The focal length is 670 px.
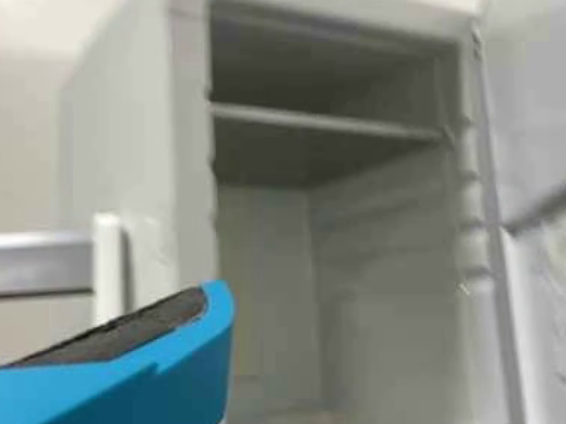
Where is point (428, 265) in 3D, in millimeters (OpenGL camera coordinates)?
(145, -54, -695)

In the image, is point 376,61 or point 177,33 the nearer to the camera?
point 177,33

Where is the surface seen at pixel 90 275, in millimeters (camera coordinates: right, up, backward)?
(-150, -50, -512)

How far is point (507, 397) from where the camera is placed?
1.989 feet

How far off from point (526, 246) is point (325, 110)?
12.41 inches

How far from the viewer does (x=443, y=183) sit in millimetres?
682

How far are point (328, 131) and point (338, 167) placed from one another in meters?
0.135

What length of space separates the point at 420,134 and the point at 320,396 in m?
0.354

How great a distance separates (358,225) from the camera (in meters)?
0.792

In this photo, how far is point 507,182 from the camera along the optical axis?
0.595m

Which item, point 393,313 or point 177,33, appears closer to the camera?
point 177,33

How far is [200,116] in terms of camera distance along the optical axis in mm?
483

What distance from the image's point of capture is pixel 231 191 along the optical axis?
0.816 metres

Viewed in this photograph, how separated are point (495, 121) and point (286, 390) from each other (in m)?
0.397

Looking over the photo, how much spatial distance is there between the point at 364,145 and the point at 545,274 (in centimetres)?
25.4

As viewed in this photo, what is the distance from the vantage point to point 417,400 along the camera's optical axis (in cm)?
69.9

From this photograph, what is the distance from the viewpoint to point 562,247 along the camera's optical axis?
0.453 meters

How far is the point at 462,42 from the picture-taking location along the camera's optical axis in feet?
2.149

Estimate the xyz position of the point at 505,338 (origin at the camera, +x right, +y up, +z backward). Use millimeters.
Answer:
(192, -110, -610)

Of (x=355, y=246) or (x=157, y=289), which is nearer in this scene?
(x=157, y=289)

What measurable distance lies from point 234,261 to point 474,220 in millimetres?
287
